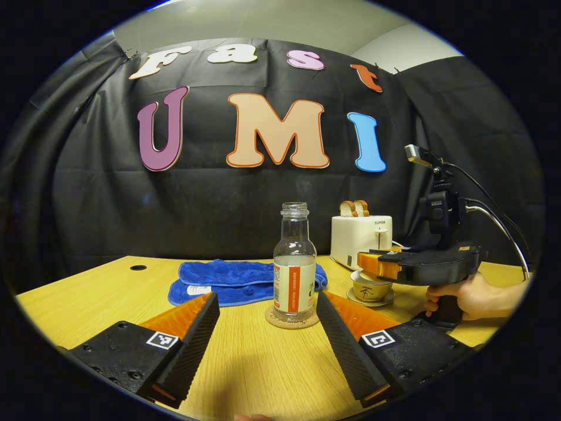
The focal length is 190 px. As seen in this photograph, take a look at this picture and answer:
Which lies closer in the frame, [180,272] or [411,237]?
[180,272]

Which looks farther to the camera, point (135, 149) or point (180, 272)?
point (135, 149)

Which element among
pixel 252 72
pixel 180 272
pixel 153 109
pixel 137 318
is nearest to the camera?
pixel 137 318

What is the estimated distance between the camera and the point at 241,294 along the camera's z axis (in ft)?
1.089

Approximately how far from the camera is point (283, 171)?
58.3 centimetres

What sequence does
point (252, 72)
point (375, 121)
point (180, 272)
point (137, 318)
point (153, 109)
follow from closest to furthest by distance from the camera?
point (137, 318) < point (180, 272) < point (153, 109) < point (252, 72) < point (375, 121)

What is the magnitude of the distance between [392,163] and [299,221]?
684mm

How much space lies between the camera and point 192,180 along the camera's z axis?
1.725ft

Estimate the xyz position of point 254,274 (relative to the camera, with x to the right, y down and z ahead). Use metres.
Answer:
(-0.058, 0.166, 0.399)

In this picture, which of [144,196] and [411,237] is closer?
[144,196]

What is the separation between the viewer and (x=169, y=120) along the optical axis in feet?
1.523

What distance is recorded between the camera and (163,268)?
45.8cm

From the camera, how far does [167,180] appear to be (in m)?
0.509

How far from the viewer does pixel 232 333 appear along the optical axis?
20.9 centimetres

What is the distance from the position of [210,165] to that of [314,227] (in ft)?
1.334

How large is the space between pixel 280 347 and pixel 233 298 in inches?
6.57

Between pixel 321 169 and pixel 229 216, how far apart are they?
1.152ft

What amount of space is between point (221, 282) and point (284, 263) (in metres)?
0.216

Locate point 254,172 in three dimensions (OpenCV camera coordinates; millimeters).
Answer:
(-80, -133, 563)

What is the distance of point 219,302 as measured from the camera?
0.298m

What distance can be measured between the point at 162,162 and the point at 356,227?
0.614 meters

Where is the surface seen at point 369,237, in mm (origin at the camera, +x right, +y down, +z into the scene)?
(232, 77, 443)

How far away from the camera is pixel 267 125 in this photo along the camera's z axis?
0.559 metres
